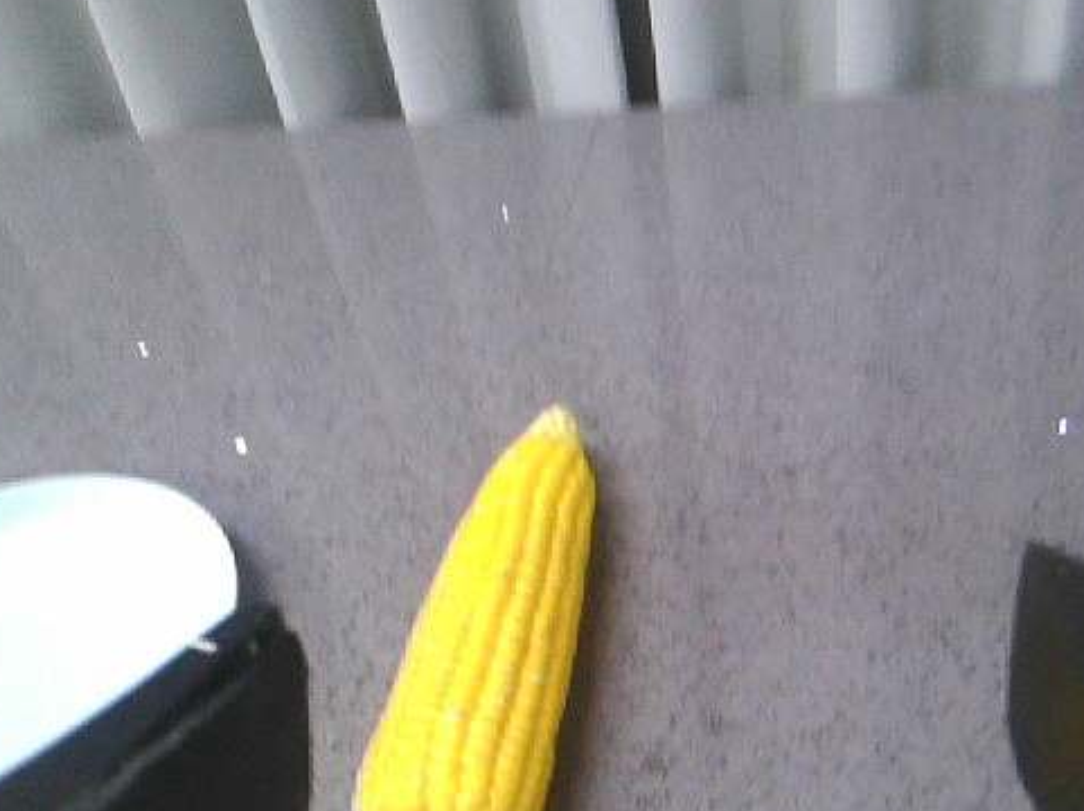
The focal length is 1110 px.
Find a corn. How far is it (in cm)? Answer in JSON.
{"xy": [454, 780], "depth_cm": 28.1}
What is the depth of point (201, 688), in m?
0.094
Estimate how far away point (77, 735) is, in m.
0.088
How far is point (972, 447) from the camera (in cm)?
42.4
